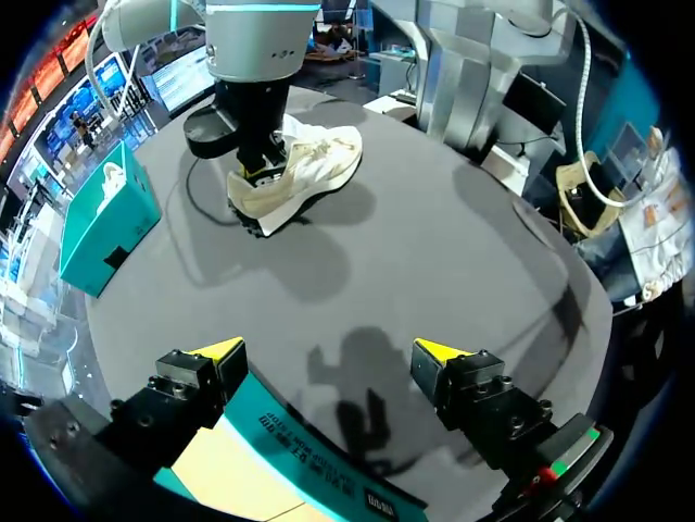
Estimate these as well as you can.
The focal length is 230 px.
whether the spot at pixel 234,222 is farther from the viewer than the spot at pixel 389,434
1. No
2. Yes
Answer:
2
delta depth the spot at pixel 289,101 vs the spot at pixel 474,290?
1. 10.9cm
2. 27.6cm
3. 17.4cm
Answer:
2
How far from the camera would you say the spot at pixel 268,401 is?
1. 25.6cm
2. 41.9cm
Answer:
1
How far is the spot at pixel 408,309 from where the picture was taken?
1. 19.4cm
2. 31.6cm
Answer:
2
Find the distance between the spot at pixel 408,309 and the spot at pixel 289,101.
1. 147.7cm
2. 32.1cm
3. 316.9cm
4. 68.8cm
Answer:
4
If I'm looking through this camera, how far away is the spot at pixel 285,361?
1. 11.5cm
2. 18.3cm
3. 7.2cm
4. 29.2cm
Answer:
4
